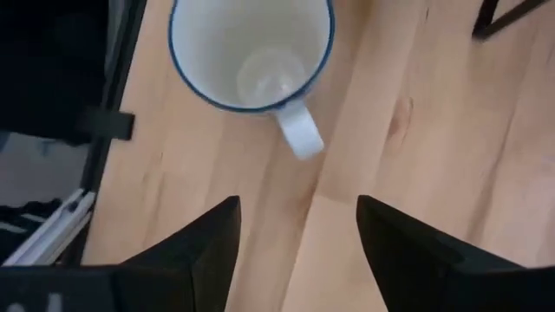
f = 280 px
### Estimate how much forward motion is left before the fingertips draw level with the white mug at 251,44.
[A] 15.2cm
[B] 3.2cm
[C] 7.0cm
A

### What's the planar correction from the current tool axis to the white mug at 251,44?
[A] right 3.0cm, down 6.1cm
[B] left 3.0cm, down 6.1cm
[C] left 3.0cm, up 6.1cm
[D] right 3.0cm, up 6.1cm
C

